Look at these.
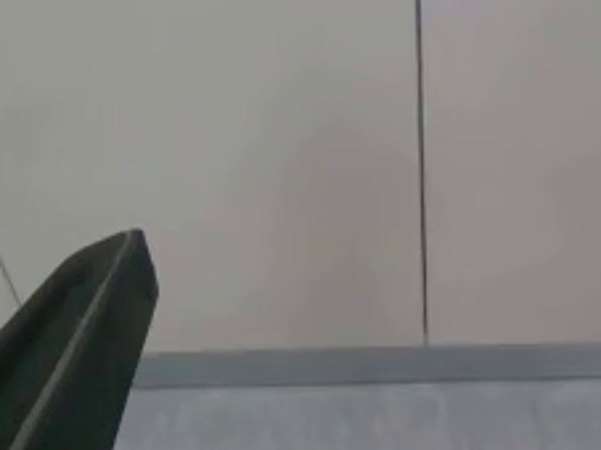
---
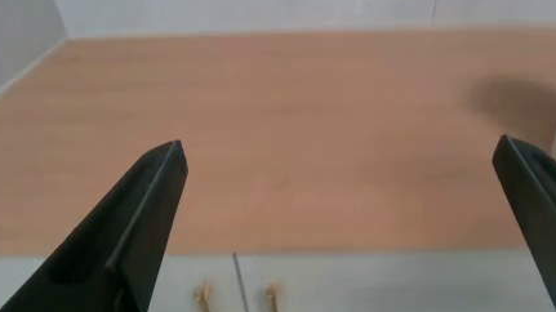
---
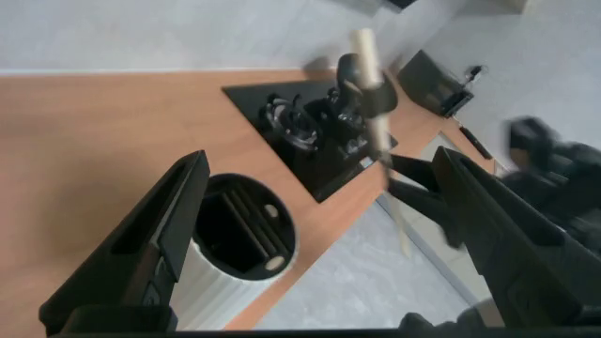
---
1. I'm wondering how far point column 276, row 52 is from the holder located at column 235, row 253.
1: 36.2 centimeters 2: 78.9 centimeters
2
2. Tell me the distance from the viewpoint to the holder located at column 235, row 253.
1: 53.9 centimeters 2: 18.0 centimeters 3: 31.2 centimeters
3
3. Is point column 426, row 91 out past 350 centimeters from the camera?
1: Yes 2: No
2
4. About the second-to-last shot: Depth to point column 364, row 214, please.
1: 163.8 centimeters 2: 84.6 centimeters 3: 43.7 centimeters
3
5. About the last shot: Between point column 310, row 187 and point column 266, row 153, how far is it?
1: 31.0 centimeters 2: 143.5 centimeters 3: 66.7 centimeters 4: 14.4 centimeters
4
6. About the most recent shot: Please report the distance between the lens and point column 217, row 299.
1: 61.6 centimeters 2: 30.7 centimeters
2
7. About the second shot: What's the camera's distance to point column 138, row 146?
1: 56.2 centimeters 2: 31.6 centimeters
1
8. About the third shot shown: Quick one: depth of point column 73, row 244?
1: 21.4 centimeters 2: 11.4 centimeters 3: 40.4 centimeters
3
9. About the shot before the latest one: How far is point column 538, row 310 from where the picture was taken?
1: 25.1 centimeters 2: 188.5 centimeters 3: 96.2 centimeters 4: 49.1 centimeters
4
